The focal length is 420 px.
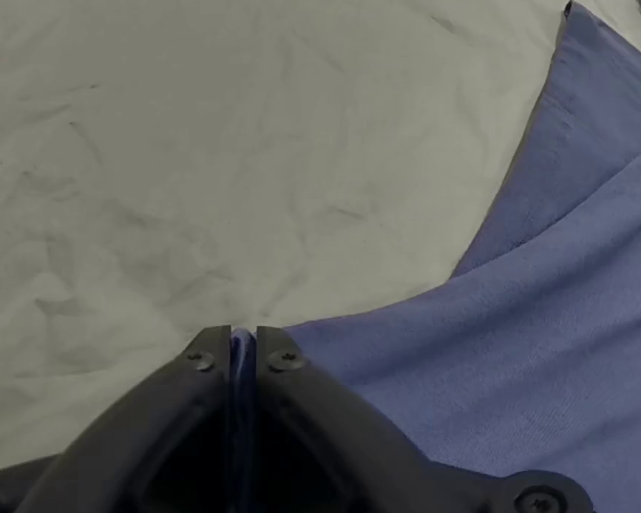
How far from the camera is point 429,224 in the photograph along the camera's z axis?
168 millimetres

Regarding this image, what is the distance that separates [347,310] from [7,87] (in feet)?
0.609

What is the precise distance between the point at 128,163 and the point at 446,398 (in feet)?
0.503

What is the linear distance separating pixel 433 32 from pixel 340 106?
98mm

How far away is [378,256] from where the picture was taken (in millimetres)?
158

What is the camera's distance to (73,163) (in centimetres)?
14.5

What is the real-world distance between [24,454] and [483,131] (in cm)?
23.4

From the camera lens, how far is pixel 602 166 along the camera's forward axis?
205 mm

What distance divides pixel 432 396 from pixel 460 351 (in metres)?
0.021

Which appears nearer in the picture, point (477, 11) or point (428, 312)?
point (428, 312)

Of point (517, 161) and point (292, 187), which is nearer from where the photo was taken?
point (292, 187)

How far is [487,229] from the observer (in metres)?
0.172

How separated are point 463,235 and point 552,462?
110 mm

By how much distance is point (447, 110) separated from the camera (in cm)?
19.8

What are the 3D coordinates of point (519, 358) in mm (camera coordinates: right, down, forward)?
(83, 46, 165)

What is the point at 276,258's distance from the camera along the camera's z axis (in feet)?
0.492

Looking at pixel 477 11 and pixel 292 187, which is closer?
pixel 292 187

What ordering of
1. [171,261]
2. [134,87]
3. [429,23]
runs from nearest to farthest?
1. [171,261]
2. [134,87]
3. [429,23]

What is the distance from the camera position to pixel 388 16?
224 millimetres

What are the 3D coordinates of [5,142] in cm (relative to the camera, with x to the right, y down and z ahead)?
(-13.5, -4.3, 14.1)

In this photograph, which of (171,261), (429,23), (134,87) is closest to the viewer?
(171,261)

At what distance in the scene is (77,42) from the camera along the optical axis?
17.2cm

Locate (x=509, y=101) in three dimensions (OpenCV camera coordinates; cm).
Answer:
(10.8, -7.9, 21.1)
